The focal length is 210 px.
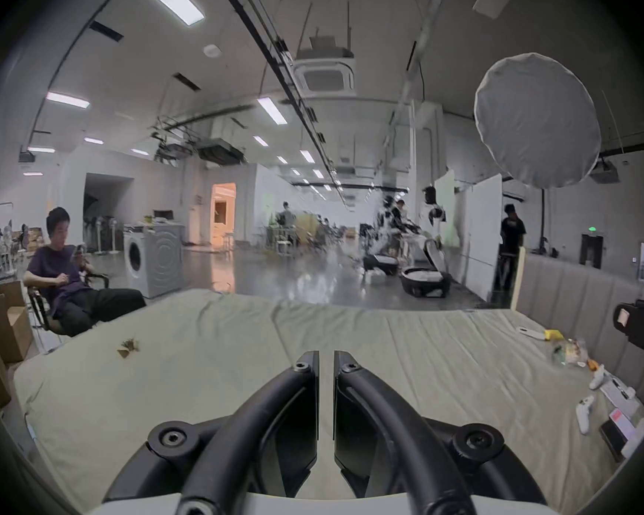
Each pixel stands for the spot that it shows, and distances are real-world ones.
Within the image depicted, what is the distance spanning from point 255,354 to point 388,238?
3.765 m

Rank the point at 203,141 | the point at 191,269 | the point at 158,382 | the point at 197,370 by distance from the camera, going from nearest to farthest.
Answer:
the point at 158,382, the point at 197,370, the point at 191,269, the point at 203,141

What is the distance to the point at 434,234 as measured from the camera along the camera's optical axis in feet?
8.436

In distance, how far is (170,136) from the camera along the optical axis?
5.003 m

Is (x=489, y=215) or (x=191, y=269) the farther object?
(x=191, y=269)

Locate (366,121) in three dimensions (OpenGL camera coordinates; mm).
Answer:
(1448, 4537, -6011)

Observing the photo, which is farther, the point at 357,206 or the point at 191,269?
the point at 357,206

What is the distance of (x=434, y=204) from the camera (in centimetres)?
264.8

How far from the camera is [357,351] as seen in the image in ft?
2.072

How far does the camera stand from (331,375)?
1.667 ft

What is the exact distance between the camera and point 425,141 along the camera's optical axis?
5.279 metres

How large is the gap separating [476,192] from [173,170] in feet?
28.903

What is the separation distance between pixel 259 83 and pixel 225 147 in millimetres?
2734

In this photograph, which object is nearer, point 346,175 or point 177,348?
point 177,348

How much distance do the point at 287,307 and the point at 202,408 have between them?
654mm

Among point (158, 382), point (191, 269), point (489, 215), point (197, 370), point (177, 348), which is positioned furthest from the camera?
point (191, 269)

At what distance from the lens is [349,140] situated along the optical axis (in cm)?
710.7

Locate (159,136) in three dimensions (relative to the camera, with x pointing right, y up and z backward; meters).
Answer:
(-5.416, 4.049, -4.901)

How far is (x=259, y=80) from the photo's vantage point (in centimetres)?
354.4

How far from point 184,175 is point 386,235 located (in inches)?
279.07

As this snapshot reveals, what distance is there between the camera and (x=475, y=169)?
17.543 ft

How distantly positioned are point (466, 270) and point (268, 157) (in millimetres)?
7394

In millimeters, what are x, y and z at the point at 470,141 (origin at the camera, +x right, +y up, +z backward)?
(4856, 3885, -5161)
